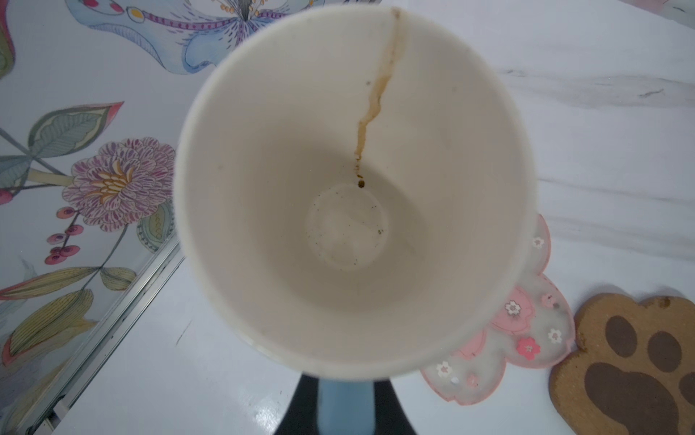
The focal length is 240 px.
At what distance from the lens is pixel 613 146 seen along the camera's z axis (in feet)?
0.69

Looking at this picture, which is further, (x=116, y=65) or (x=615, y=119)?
(x=615, y=119)

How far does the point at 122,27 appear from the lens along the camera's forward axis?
0.538ft

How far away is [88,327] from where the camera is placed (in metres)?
0.27

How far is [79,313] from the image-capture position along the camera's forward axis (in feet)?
0.82

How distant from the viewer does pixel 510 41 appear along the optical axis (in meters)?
0.25

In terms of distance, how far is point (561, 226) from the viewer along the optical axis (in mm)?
200

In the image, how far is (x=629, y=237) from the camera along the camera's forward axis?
19.3cm

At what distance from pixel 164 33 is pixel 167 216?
0.563 feet

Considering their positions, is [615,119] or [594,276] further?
[615,119]

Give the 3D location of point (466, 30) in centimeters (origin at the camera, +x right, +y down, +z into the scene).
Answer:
(12.8, -17.6, 25.4)

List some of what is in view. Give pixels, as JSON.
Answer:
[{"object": "white cup", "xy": [346, 189]}]

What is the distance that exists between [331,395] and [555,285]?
211 mm

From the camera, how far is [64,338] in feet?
0.82

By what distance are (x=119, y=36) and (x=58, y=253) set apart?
17.3 centimetres

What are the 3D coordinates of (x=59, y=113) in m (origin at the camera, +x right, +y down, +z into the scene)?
(-0.189, -0.061, 0.161)

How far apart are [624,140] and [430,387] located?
0.841 ft

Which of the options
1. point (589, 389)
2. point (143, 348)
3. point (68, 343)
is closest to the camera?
point (589, 389)
